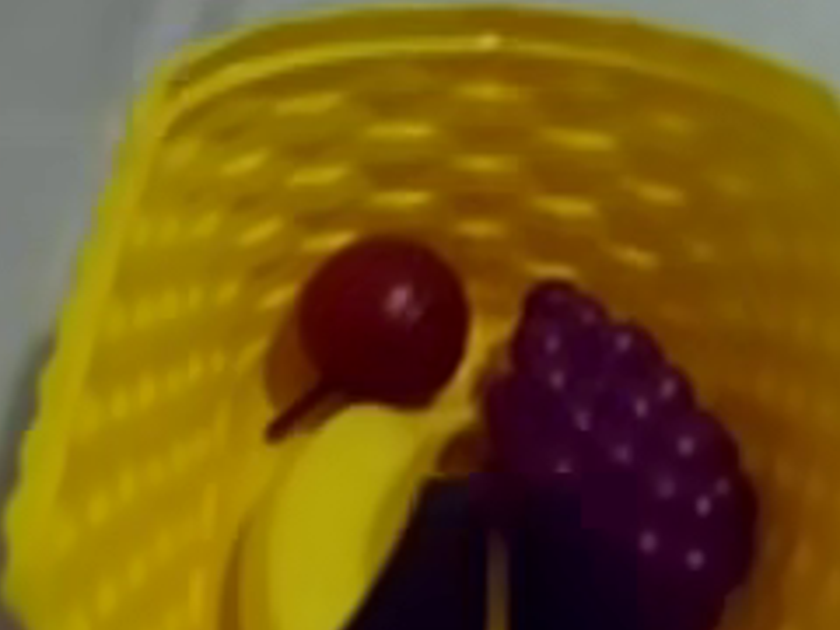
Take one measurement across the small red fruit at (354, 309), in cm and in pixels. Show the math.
Real size ≈ 4.4 cm
Endpoints: (342, 251), (376, 405)
Size in the image = √((376 - 342)² + (405 - 251)²) = 158 px
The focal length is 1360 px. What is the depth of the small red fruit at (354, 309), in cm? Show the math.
Depth = focal length × real size / size in the image = 1360 × 4.4 / 158 = 37.9 cm
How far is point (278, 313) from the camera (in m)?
0.382
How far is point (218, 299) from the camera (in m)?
0.361
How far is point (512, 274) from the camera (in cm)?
40.3
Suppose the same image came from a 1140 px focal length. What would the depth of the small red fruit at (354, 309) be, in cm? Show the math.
Depth = focal length × real size / size in the image = 1140 × 4.4 / 158 = 31.7 cm
